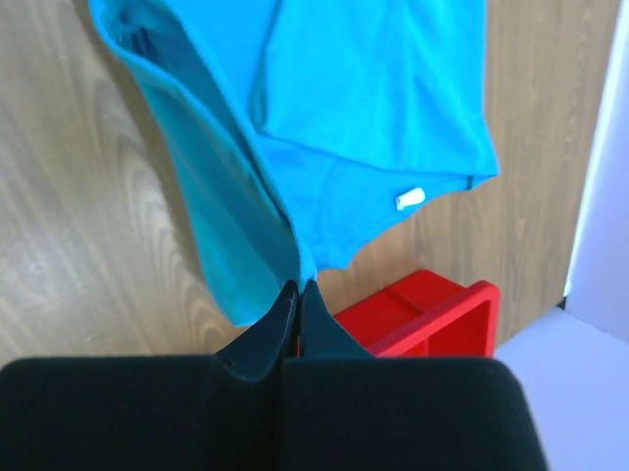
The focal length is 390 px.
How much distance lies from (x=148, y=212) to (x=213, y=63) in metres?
0.097

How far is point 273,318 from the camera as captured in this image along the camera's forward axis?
105 mm

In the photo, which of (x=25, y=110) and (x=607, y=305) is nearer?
(x=25, y=110)

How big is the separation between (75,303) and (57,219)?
0.055 m

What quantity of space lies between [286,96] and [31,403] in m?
0.240

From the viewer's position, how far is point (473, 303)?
12.79 inches

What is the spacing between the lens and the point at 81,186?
21.2 cm

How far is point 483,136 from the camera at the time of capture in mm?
349

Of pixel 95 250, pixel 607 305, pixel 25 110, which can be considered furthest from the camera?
pixel 607 305

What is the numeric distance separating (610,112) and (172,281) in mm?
548

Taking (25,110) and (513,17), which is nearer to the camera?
(25,110)

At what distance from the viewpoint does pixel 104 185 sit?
218 millimetres

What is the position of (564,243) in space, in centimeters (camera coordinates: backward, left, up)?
(-54.8, -35.5, -0.9)

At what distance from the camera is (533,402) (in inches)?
20.87

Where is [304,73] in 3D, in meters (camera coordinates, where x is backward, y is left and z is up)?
(-0.249, 0.008, 0.106)

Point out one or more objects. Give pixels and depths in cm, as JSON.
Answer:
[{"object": "small white neck label", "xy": [411, 198], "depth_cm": 33.6}]

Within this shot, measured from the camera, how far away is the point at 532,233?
48.9cm

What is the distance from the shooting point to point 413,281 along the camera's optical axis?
376mm
